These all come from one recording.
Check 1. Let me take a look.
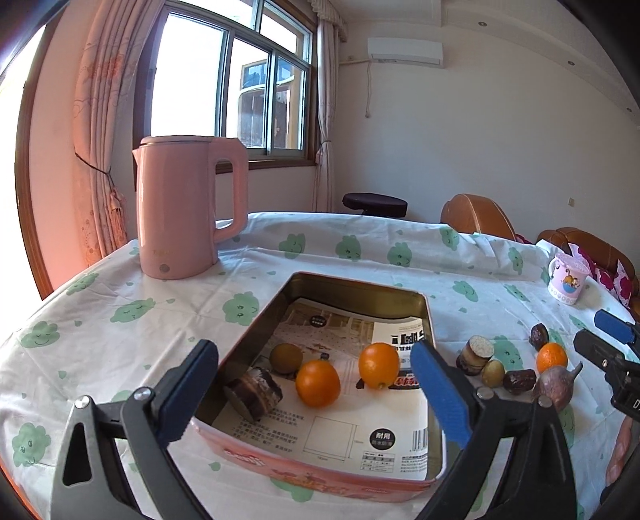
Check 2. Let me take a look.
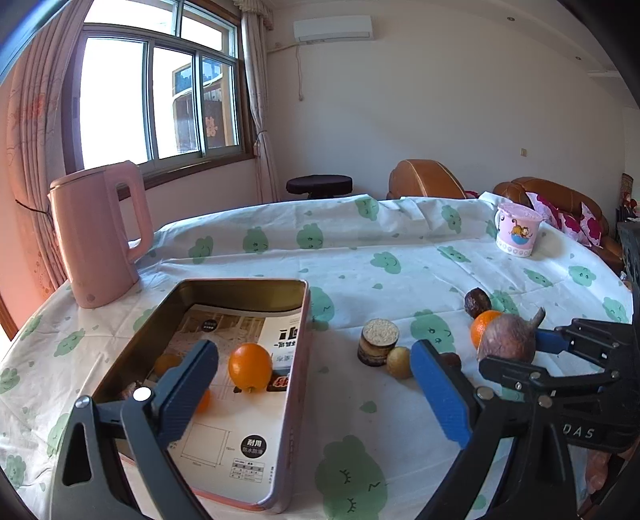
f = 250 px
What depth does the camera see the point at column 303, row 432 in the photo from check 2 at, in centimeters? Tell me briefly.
Approximately 14.7 centimeters.
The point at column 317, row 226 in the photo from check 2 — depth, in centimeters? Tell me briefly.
Roughly 41.1 centimeters from the viewpoint.
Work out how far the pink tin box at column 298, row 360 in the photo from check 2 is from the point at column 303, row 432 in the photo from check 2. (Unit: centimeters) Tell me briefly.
roughly 5.4 centimeters
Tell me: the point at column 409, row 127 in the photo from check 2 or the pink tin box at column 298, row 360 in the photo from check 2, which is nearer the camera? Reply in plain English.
The pink tin box at column 298, row 360 in the photo from check 2, by the look of it.
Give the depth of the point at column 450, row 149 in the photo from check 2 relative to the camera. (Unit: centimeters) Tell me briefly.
Close to 198.0 centimeters.
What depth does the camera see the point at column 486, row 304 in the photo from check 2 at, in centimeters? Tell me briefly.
Estimated at 22.3 centimeters.
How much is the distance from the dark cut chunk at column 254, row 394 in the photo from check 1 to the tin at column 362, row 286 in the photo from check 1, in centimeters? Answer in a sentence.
The distance is about 16.4 centimeters.
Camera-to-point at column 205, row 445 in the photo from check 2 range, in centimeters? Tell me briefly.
Roughly 13.3 centimeters from the viewpoint.
